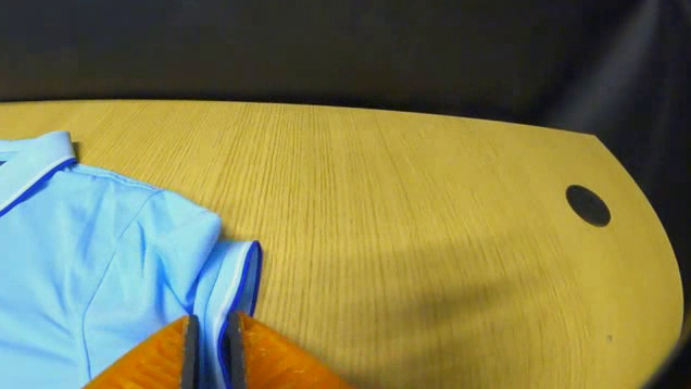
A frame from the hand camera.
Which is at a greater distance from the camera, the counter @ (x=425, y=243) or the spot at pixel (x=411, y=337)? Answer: the counter @ (x=425, y=243)
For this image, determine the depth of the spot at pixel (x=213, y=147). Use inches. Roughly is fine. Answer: 10 in
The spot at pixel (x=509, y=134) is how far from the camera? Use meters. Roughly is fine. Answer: 0.36 m
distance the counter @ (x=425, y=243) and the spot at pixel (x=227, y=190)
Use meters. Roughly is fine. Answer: 0.14 m
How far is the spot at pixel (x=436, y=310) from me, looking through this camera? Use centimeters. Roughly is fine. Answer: 18 cm
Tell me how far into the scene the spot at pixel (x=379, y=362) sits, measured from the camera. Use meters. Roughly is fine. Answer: 0.15 m
